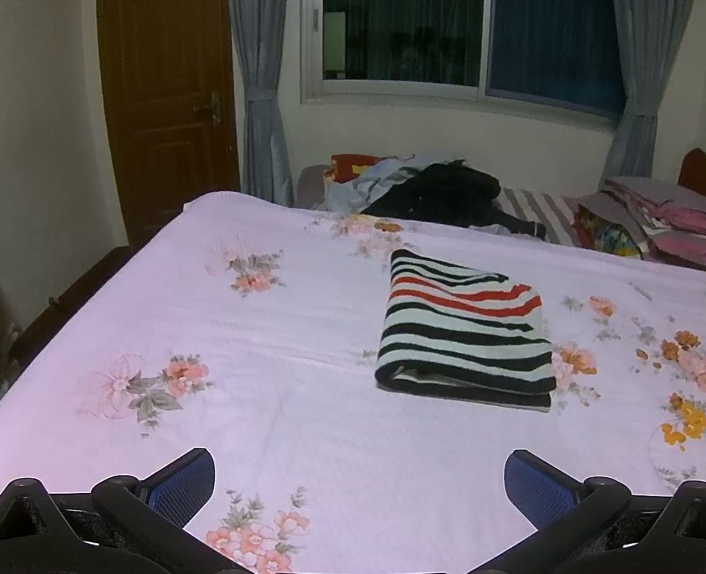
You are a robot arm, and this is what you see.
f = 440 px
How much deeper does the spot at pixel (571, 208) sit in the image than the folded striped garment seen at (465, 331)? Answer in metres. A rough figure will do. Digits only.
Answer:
1.4
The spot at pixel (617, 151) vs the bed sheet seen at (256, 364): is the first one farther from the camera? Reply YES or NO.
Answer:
YES.
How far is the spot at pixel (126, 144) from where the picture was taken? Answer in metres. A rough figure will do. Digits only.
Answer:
2.3
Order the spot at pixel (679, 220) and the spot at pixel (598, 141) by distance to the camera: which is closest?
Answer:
spot at pixel (679, 220)
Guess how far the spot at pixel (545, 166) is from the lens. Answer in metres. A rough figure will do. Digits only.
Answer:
2.1
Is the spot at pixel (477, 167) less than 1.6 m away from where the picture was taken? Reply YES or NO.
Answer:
NO.
